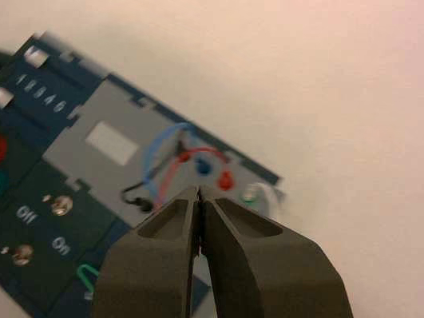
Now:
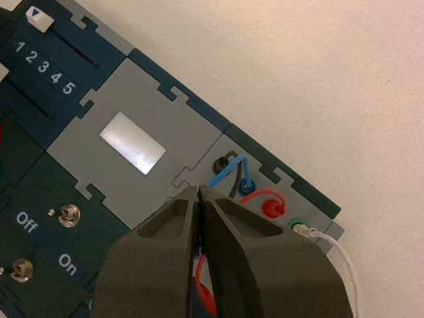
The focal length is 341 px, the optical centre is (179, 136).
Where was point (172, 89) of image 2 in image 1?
[141, 99]
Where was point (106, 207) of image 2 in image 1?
[91, 196]
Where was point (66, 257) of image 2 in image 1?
[60, 240]
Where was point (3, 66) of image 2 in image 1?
[8, 93]
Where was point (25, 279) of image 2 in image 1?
[25, 262]
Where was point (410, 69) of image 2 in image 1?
[340, 76]
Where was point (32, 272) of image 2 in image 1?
[31, 256]
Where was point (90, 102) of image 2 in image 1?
[77, 116]
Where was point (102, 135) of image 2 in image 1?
[87, 140]
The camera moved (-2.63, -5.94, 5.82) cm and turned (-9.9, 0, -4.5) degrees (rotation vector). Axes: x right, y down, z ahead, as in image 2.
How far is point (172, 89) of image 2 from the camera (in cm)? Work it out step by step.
In image 1: (141, 99)
Lens distortion: small
Without the rotation = (141, 99) rotated by (9.9, 0, 4.5) degrees = (145, 35)
Disparity in y = 35 - 89 = -54 px
Pixels from centre = 35 - 136 = -101 px
Depth = (focal length * move down - pixels from centre * move ahead) / disparity = (341 * (-5.94) - (-101) * 5.82) / (-54) = (-2025.54 - (-587.82)) / (-54) = -1437.72 / (-54) = 26.6 cm
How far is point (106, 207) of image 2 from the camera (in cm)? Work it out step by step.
In image 1: (91, 196)
Lens distortion: small
Without the rotation = (91, 196) rotated by (9.9, 0, 4.5) degrees = (90, 130)
Disparity in y = 130 - 207 = -77 px
Pixels from centre = 130 - 136 = -6 px
Depth = (focal length * move down - pixels from centre * move ahead) / disparity = (341 * (-5.94) - (-6) * 5.82) / (-77) = (-2025.54 - (-34.92)) / (-77) = -1990.62 / (-77) = 25.9 cm
